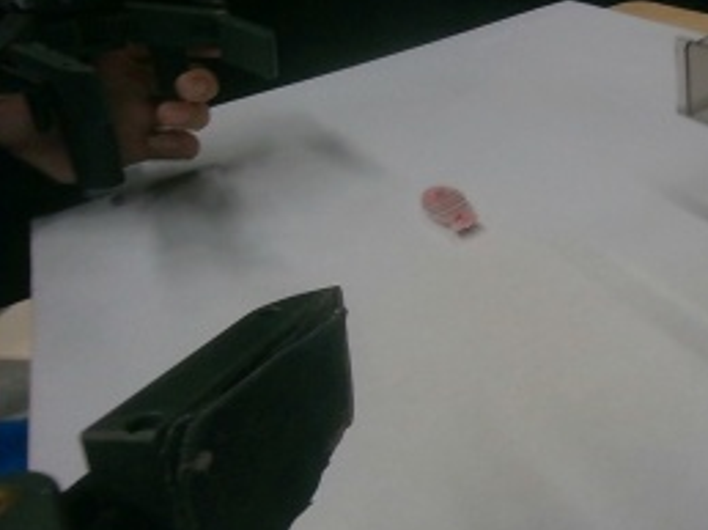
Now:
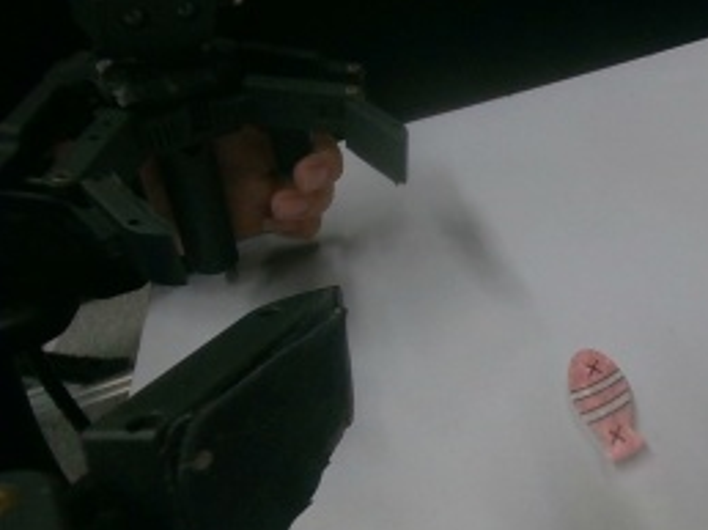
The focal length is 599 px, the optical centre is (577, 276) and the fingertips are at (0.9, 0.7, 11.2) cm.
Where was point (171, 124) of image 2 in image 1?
[68, 30]
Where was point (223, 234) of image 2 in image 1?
[111, 149]
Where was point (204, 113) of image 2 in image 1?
[93, 27]
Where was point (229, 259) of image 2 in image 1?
[117, 176]
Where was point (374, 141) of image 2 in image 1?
[246, 45]
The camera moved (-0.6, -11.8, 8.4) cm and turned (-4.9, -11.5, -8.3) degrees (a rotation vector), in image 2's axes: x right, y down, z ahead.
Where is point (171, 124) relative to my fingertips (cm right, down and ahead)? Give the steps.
Same point in image 1: (68, 30)
Lens distortion: small
With the camera's turn undone = (68, 30) rotated by (4.9, 11.5, 8.3) degrees = (270, -53)
Disparity in y = -53 - 124 = -177 px
Pixels from centre = -53 - 276 = -329 px
Depth = (focal length * move down - pixels from centre * move ahead) / disparity = (599 * (-11.8) - (-329) * 8.4) / (-177) = (-7068.2 - (-2763.6)) / (-177) = -4304.6 / (-177) = 24.3 cm
Right of the camera ≈ -16.7 cm
Down from the camera ≈ -6.3 cm
Offset = (right, down, depth) - fingertips = (-16.7, -6.3, 24.3) - (0.9, 0.7, 11.2) = (-17.6, -7.0, 13.1) cm
Would the fingertips close on that exact spot? no
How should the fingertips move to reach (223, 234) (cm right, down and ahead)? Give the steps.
Same point in image 1: (111, 149)
Lens distortion: small
With the camera's turn undone = (111, 149) rotated by (4.9, 11.5, 8.3) degrees = (294, 61)
Disparity in y = 61 - 234 = -173 px
Pixels from centre = 61 - 276 = -215 px
Depth = (focal length * move down - pixels from centre * move ahead) / disparity = (599 * (-11.8) - (-215) * 8.4) / (-173) = (-7068.2 - (-1806)) / (-173) = -5262.2 / (-173) = 30.4 cm
Right of the camera ≈ -18.2 cm
Down from the camera ≈ -2.1 cm
Offset = (right, down, depth) - fingertips = (-18.2, -2.1, 30.4) - (0.9, 0.7, 11.2) = (-19.1, -2.8, 19.2) cm
Would the fingertips close on that exact spot? no
